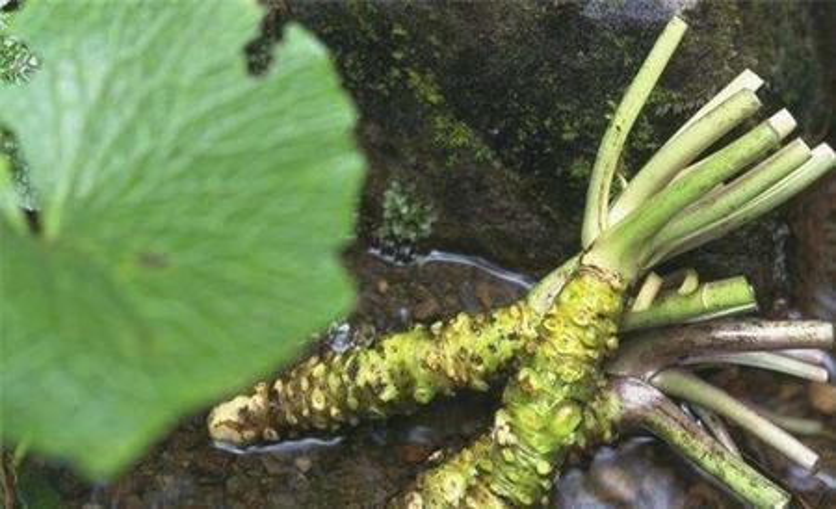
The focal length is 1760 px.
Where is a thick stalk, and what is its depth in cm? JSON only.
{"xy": [625, 129], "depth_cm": 65.0}
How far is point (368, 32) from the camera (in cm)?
69.7
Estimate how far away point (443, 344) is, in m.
0.638
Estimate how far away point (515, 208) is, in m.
0.711
